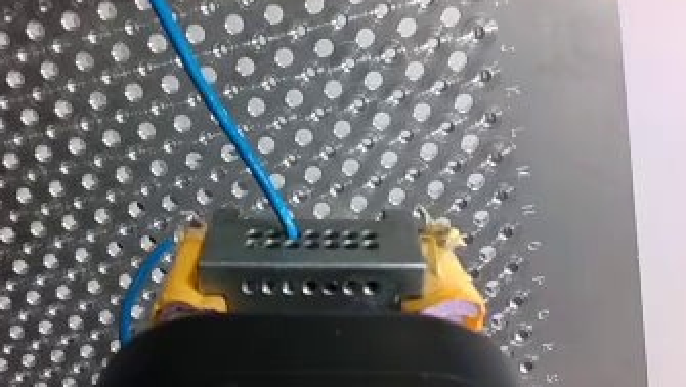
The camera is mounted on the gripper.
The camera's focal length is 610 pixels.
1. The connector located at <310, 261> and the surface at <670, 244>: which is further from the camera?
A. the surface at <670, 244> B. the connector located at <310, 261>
A. the surface at <670, 244>
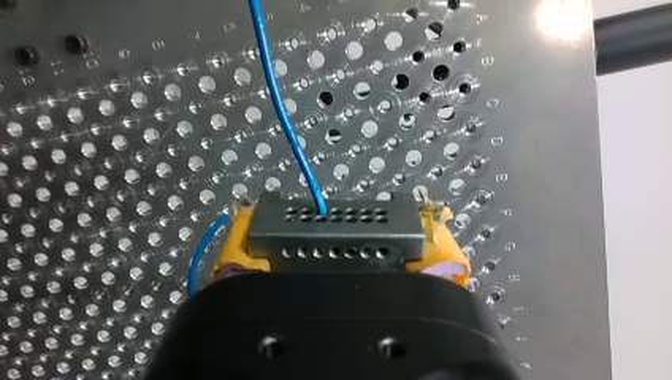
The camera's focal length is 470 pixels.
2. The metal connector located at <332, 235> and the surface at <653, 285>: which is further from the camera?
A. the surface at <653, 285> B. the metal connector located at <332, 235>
A. the surface at <653, 285>
